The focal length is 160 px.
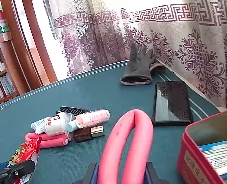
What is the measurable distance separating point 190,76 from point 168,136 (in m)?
0.249

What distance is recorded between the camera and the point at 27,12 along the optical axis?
2.076 meters

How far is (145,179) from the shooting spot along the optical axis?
90mm

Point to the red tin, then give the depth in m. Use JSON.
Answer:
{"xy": [191, 170], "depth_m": 0.143}

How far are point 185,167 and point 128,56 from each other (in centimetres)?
58.3

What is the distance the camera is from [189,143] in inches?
5.87

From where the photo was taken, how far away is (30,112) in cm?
46.6

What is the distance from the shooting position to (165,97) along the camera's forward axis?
34.1cm

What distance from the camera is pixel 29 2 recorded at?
6.680 ft

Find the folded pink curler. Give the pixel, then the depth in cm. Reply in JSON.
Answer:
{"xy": [126, 170], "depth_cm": 9.7}

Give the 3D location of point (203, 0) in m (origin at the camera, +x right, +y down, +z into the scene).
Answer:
(0.136, -0.155, 0.199)

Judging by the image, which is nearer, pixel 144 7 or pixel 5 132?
pixel 5 132

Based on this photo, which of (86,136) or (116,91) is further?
(116,91)

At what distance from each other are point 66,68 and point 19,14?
1144mm

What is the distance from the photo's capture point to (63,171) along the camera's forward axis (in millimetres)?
235

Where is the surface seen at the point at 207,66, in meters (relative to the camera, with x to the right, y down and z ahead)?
(0.176, -0.058, 0.271)

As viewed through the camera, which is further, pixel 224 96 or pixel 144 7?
pixel 144 7

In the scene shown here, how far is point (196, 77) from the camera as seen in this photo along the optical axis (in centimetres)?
41.7

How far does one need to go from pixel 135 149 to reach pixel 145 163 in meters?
0.012
